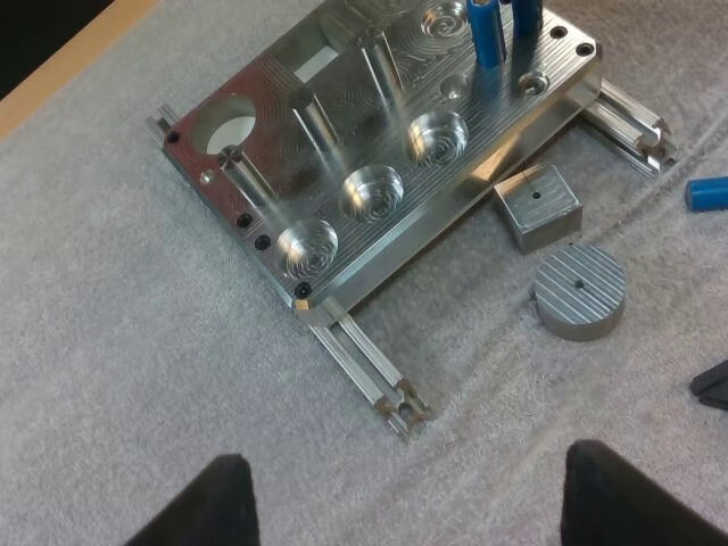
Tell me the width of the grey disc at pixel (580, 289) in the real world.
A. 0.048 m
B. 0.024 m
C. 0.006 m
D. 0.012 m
A

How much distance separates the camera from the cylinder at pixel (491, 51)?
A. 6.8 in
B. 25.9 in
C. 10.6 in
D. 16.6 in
D

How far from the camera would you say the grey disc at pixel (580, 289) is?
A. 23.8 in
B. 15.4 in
B

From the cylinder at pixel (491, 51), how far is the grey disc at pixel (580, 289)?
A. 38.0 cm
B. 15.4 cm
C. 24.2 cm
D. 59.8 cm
B

